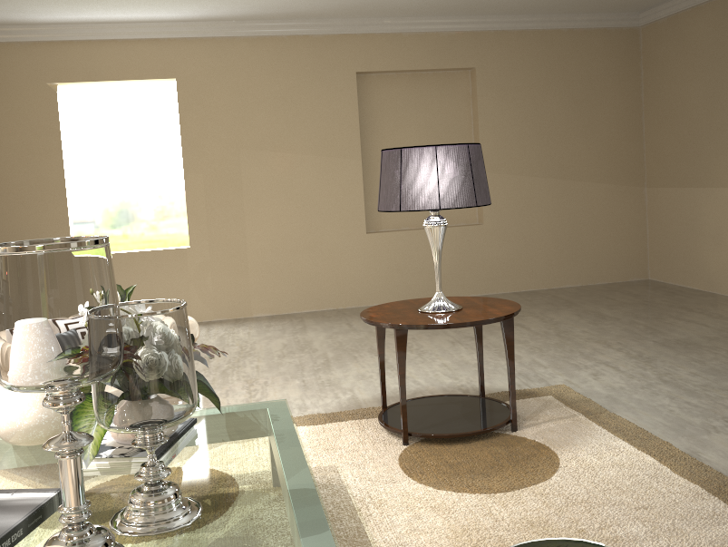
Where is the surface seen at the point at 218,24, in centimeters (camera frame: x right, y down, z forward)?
(-114, -196, 627)

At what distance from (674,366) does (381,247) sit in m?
3.04

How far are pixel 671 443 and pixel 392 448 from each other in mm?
1067

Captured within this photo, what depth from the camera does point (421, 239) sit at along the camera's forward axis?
6793 mm

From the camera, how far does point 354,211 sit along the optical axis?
21.8 feet

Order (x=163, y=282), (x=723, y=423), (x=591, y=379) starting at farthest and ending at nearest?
1. (x=163, y=282)
2. (x=591, y=379)
3. (x=723, y=423)

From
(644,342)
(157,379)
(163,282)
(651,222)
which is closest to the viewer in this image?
(157,379)

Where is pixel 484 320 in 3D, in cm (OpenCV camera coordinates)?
(46, 18, 309)

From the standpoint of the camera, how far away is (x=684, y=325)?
17.0 feet

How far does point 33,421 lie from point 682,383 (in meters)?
2.89

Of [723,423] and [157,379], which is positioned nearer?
[157,379]

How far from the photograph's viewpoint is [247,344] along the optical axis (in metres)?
5.49

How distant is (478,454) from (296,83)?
4.19 meters

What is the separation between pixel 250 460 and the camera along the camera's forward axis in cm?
644

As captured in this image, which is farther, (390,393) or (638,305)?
(638,305)

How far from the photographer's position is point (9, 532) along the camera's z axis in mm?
1813

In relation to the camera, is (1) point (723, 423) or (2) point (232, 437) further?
(2) point (232, 437)

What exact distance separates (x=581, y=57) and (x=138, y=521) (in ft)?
20.0

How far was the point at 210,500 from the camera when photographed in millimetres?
6503

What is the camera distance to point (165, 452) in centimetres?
228

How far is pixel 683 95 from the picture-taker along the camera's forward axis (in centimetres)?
644

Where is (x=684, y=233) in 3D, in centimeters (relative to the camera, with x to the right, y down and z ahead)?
(266, -33, 661)

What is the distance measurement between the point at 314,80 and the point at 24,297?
5231 mm
